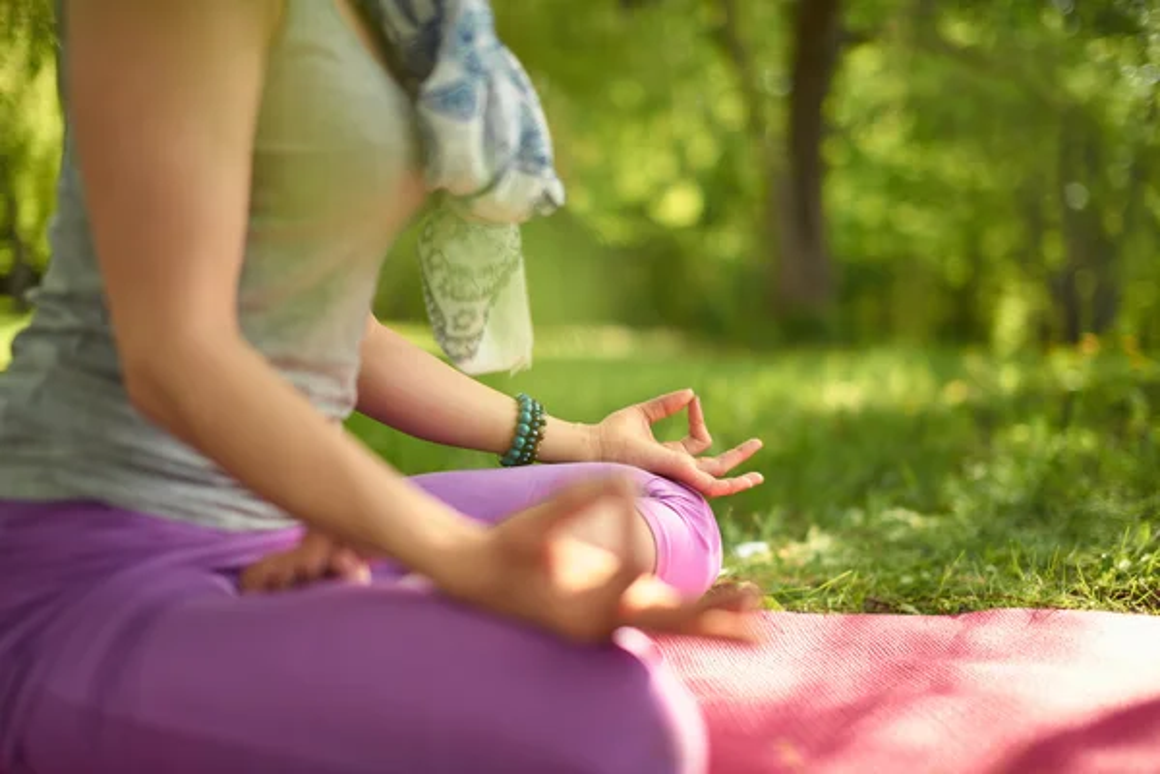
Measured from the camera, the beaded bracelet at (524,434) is 5.5 ft away.
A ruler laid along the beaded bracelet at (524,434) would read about 0.2 ft.
